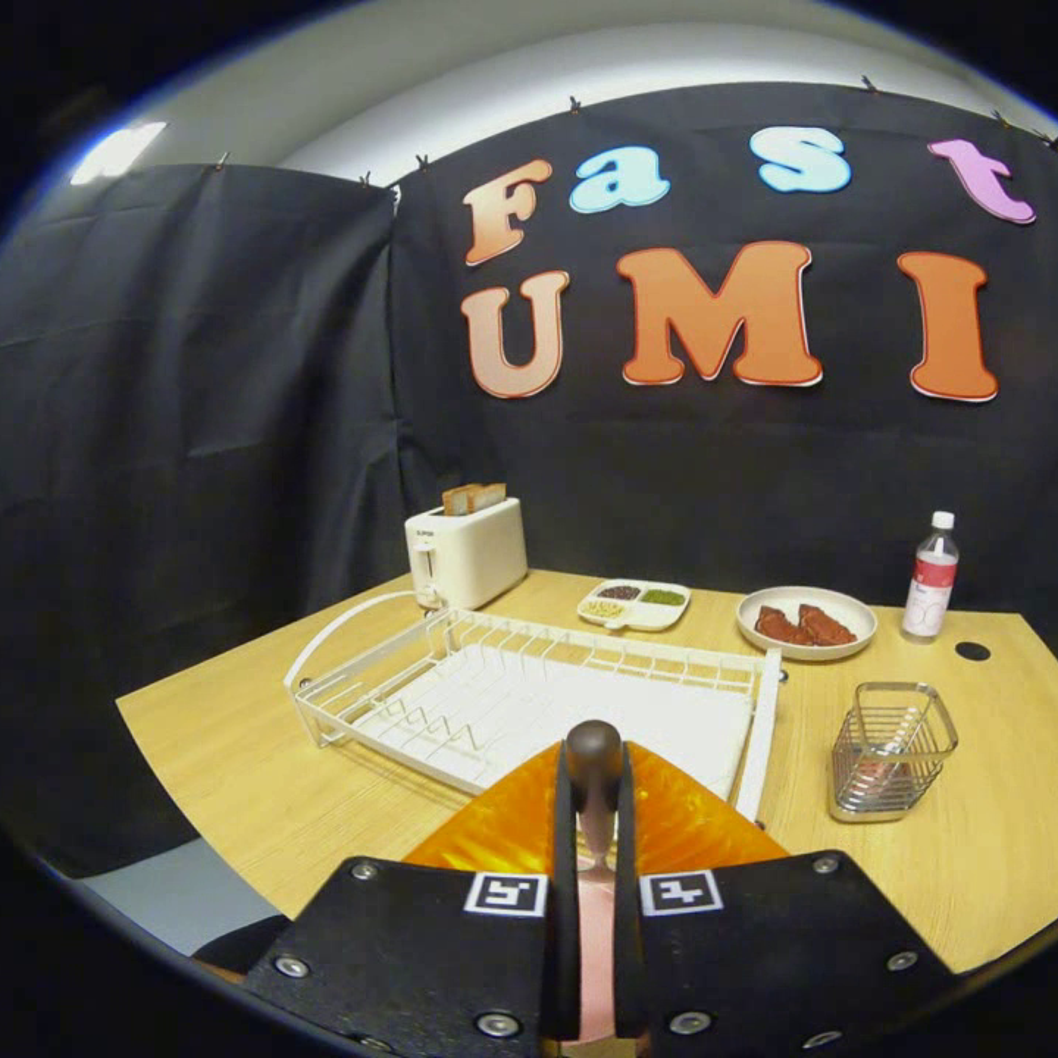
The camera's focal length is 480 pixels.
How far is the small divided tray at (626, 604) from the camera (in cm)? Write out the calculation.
Physical size ≈ 15.0 cm
Edges: (579, 603), (685, 607)
Apparent size = √((685 - 579)² + (607 - 603)²) = 106 px
Depth = focal length · physical size / apparent size = 480 · 15.0 / 106 = 67.9 cm
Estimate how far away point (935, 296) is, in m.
0.508
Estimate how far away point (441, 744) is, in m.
0.373
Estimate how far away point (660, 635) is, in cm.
60.8
